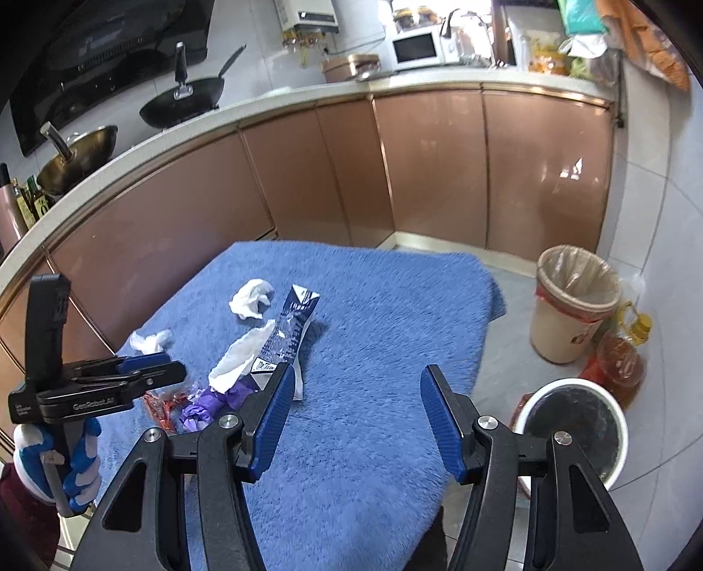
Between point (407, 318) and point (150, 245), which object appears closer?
point (407, 318)

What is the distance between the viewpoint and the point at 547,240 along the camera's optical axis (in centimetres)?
81.4

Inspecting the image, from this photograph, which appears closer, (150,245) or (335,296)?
(335,296)

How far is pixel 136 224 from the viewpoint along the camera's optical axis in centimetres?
43.6

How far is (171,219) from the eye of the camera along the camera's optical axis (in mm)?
504

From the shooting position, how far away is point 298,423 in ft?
0.79

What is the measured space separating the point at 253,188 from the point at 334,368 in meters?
0.59

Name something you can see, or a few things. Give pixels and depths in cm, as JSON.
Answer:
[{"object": "white round bin", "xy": [571, 426], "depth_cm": 39.1}]

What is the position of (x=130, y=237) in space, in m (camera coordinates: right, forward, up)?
(-0.504, 0.433, 0.137)

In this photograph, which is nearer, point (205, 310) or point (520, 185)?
point (205, 310)

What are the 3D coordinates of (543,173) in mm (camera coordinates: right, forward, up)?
(621, 675, 418)

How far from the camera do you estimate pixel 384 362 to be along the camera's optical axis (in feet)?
0.91

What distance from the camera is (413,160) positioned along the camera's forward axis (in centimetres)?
96.5

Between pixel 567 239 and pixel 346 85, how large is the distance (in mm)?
969

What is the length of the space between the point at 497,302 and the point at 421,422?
0.745 feet

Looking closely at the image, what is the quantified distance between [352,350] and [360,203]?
0.84 metres

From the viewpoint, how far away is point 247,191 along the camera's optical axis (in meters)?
0.65

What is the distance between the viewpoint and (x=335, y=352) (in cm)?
30.2
